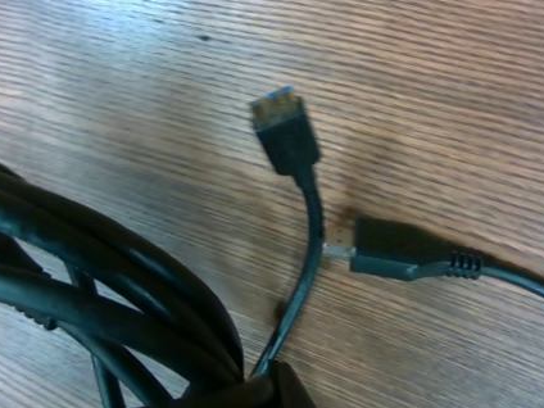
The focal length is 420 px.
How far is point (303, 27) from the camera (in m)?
0.147
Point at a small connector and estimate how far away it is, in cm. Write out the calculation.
Pixel: (390, 250)
Edge pixels: (331, 239), (483, 265)
Span in pixels = sqrt((483 - 331)**2 + (265 - 239)**2) = 154 px
Physical span ~ 5.2 cm
Depth = focal length * physical span / span in pixels = 420 * 5.2 / 154 = 14.2 cm
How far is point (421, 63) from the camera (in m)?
0.138
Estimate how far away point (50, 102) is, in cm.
18.5
